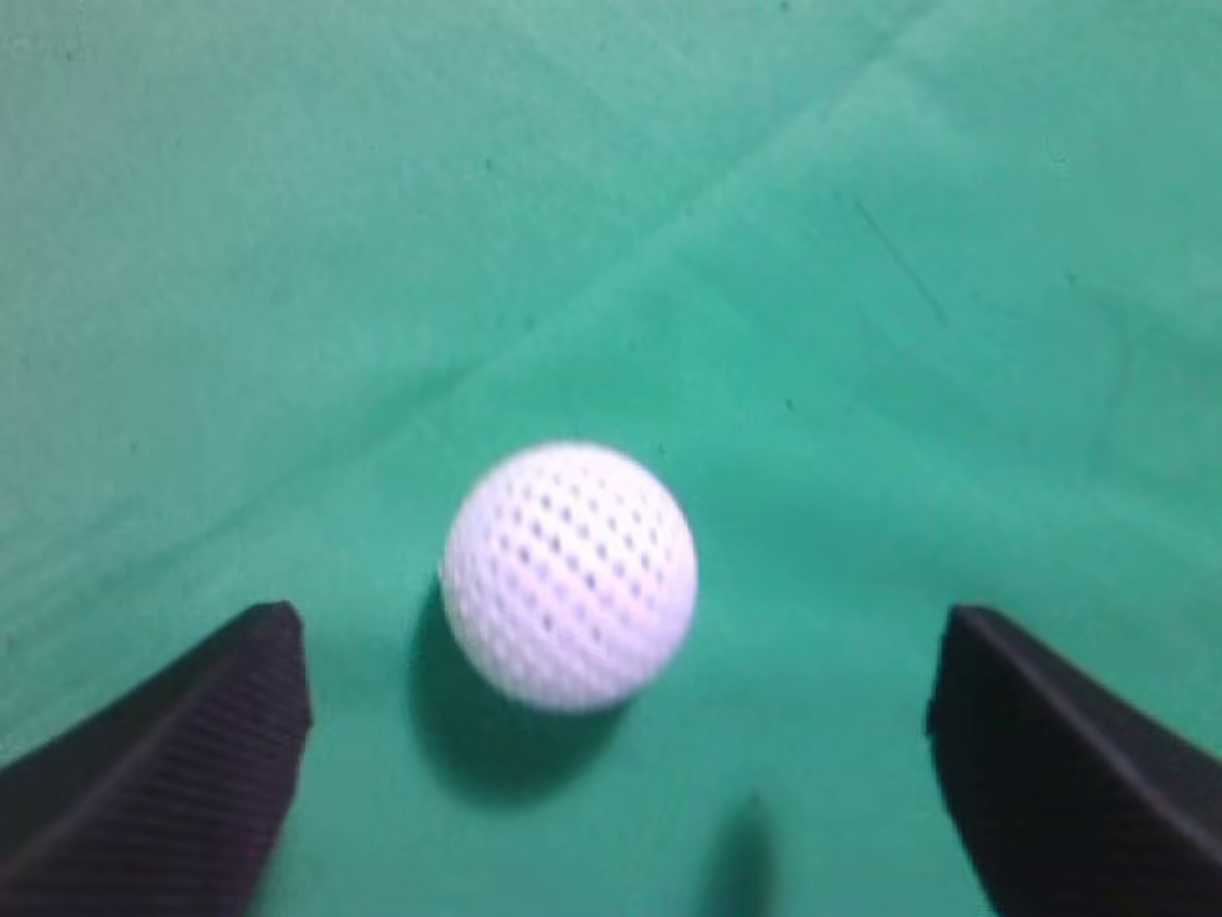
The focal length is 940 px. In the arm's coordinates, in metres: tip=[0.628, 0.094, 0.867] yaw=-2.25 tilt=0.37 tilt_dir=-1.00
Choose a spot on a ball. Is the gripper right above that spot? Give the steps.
Ball: pixel (569, 575)
Spot straight below the gripper: (617, 651)
Offset right in the picture: about -0.007 m
Offset up in the picture: about 0.011 m
Picture right, in the arm's axes = (cos(yaw), sin(yaw)) = (cos(-2.25), sin(-2.25)) = (-0.628, -0.778)
Picture up, in the arm's axes = (-sin(yaw), cos(yaw)) = (0.778, -0.628)
Move = offset right * picture right + offset up * picture up = -0.007 * (-0.628, -0.778) + 0.011 * (0.778, -0.628) = (0.013, -0.001) m
Goal = tip + move = (0.628, 0.094) + (0.013, -0.001) = (0.641, 0.093) m
Length of the move = sqrt(0.013^2 + (-0.001)^2) = 0.013 m
Lined up (within 0.02 m)? 0.013 < 0.02, so yes
